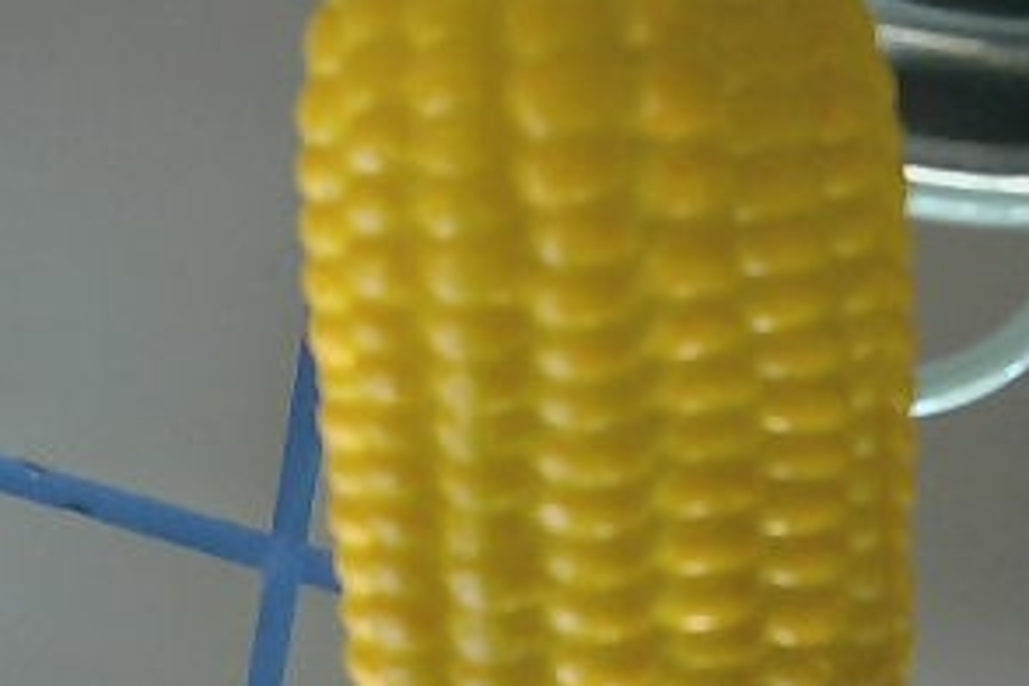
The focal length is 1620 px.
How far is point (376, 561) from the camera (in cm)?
13.2
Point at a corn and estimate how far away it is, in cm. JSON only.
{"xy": [607, 159], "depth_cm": 12.2}
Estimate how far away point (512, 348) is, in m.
0.125
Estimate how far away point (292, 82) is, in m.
0.383
